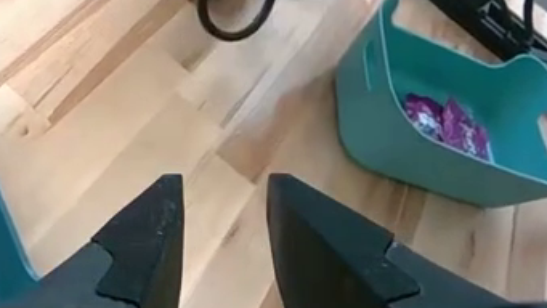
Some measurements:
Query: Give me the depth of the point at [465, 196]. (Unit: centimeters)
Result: 49cm
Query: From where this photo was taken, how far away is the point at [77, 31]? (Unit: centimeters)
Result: 36cm
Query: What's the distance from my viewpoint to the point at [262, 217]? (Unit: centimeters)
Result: 38cm
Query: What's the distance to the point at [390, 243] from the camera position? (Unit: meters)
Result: 0.08m
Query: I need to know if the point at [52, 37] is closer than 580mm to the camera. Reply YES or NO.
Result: YES
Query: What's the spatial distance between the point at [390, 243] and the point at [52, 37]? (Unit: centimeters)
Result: 34cm
